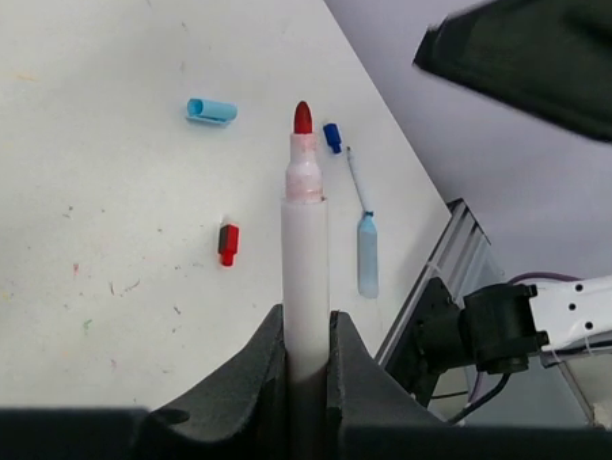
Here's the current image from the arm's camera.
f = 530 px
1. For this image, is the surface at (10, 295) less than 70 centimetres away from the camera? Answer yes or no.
yes
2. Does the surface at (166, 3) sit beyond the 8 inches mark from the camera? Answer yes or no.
yes
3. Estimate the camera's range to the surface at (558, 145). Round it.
70 centimetres from the camera.
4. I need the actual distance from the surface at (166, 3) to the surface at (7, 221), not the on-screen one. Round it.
roughly 26 centimetres
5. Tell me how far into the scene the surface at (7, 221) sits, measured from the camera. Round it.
The surface at (7, 221) sits about 34 centimetres away.
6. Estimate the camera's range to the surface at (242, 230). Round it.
The depth is 48 centimetres.
